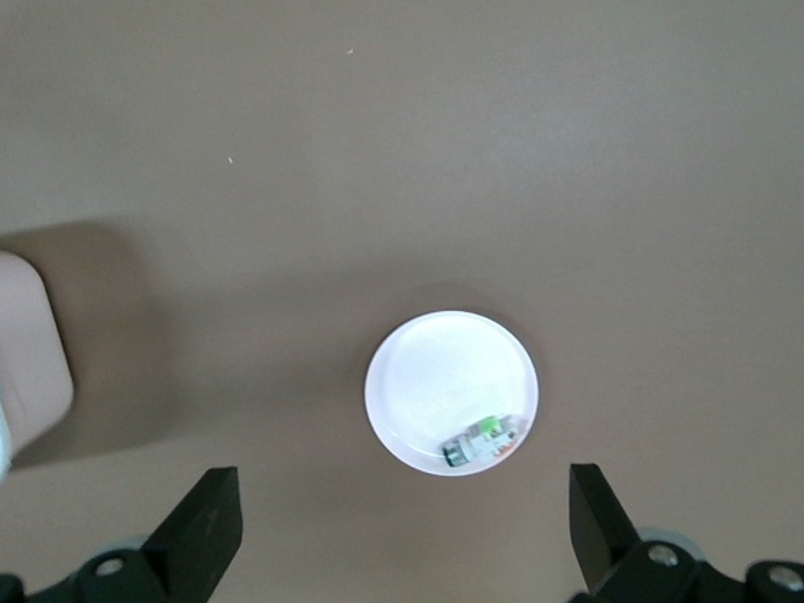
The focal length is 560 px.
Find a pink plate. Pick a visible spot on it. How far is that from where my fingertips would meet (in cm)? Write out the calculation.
Where the fingertips would meet: at (404, 476), depth ≈ 16.4 cm
Pink plate: at (425, 381), depth ≈ 60.9 cm
Forward = object depth - fingertip depth = 60.9 - 16.4 = 44.5 cm
Right of the fingertips ≈ -0.6 cm
Down from the fingertips ≈ 5.8 cm
Distance = sqrt(forward^2 + right^2 + down^2) = sqrt(44.5^2 + (-0.6)^2 + 5.8^2) = 44.9 cm
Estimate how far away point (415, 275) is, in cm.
59.9
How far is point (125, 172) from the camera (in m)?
0.585
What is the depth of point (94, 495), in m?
0.635
